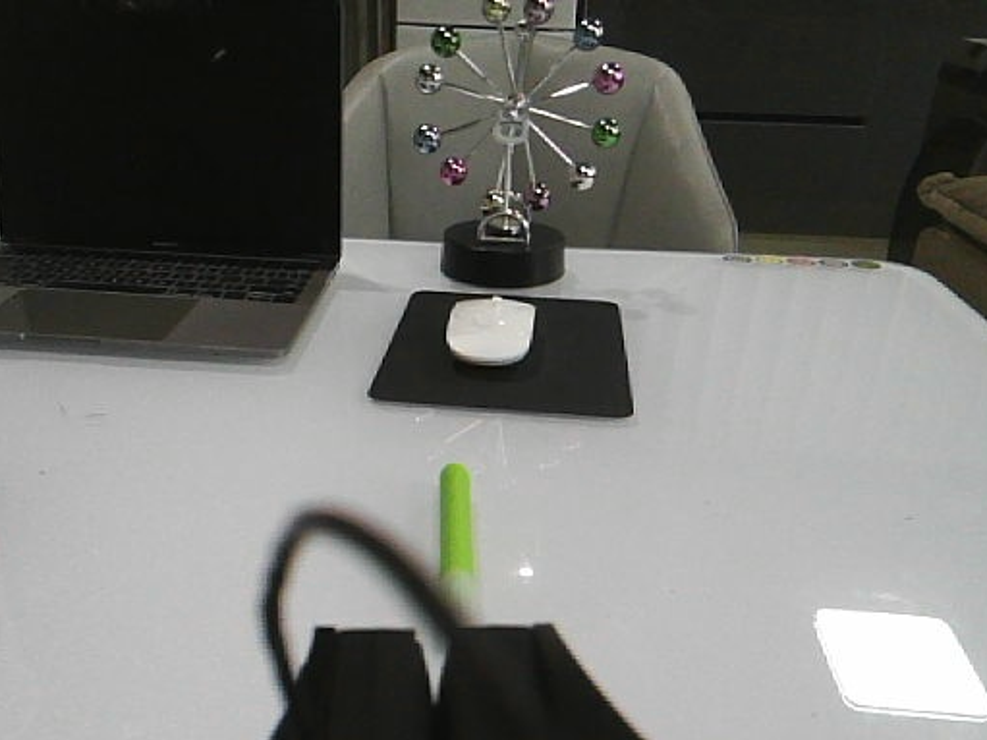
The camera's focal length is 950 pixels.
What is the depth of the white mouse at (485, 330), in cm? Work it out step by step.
Physical span: about 5.7 cm
Endpoints: (447, 330), (532, 330)
Span in pixels = 532 - 447 = 85 px
Distance from the camera = focal length * physical span / span in pixels = 950 * 5.7 / 85 = 63.7 cm
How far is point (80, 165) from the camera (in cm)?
80.9
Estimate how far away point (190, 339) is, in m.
0.65
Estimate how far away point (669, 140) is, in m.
0.96
